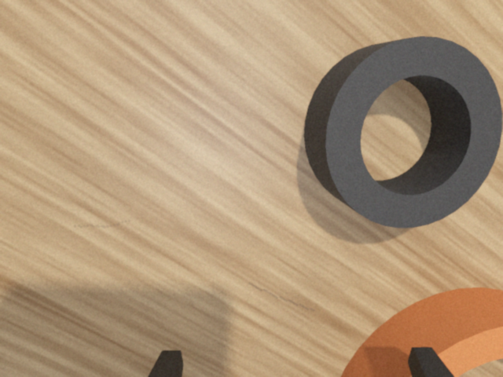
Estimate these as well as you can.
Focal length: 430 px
| the roll of tape at (x=447, y=148) L/R of the jaws | Right |
| approach-axis distance from the gripper tips to the roll of tape at (x=447, y=148) | 0.04 meters |
| the spot at (x=229, y=172) fingertip range | 0.06 meters |
| gripper lateral delta to the spot at (x=38, y=273) | Left by 0.07 meters |
| left/right shift for the spot at (x=194, y=133) | Left by 0.03 meters |
| fingertip plane to the spot at (x=194, y=133) | 0.03 meters |
